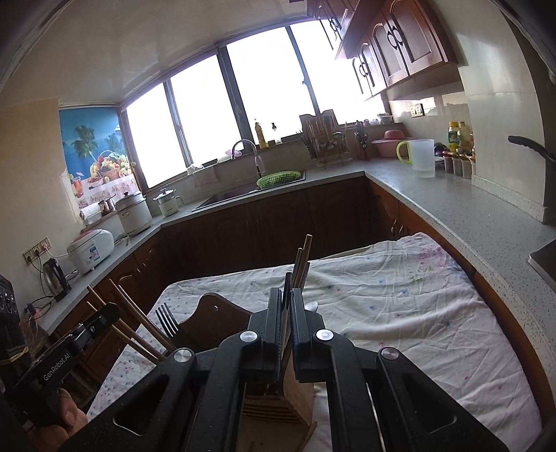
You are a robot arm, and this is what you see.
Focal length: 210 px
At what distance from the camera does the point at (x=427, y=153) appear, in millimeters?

691 mm

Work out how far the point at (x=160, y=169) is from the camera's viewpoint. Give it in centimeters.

197.2 cm

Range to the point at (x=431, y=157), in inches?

27.4 in

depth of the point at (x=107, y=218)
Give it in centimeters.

137.6 cm

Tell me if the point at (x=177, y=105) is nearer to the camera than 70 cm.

no

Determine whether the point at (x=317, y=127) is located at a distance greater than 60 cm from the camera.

yes

